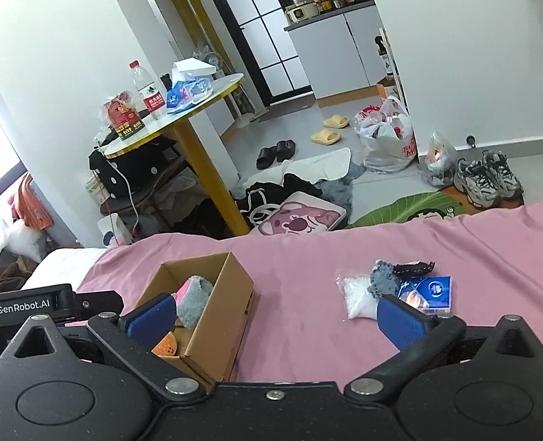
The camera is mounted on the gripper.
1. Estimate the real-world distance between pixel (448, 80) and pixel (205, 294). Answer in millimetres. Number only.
1224
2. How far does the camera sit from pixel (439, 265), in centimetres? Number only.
38.5
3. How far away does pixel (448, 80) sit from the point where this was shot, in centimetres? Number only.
104.8
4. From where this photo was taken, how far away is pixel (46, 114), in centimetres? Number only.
125.2
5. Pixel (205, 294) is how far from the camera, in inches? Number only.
18.0
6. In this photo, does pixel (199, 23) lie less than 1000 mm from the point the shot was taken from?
no
